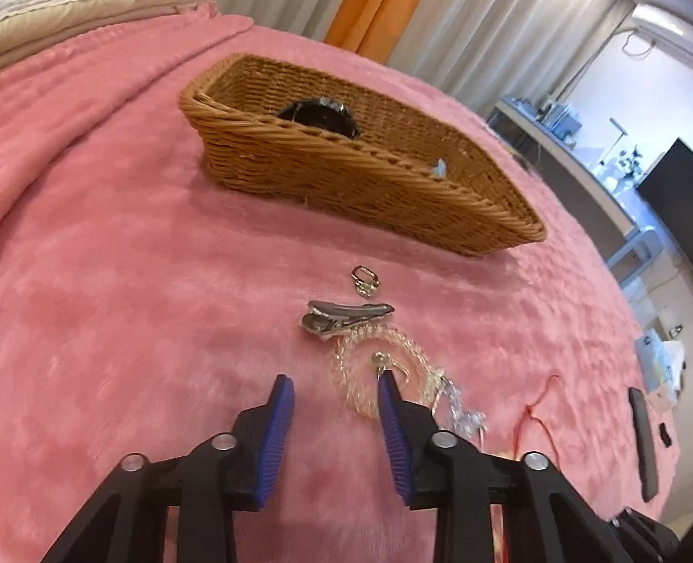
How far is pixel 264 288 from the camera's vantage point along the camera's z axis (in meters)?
0.146

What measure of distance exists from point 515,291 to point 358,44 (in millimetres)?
1901

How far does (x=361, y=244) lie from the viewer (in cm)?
20.0

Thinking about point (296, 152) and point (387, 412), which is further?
point (296, 152)

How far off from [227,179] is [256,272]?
0.072 meters

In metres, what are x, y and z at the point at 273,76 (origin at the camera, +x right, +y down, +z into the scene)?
(-0.069, -0.204, 0.253)

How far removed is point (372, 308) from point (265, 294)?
2.18 inches

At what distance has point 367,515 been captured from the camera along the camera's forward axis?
95 mm

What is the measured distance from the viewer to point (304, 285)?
6.22 inches

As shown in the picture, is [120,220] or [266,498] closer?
[266,498]

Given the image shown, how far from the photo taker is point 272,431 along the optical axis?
82mm

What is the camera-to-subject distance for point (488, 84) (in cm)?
173.7

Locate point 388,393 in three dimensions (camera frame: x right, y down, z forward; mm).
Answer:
(15, 39, 103)

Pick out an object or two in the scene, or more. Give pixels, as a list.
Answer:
- beaded bracelet (363, 371)

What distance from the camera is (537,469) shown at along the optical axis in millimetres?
59

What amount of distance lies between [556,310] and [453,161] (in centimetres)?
20.4

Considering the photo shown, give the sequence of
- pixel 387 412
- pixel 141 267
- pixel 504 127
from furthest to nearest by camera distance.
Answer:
1. pixel 504 127
2. pixel 141 267
3. pixel 387 412

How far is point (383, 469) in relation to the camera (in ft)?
0.365
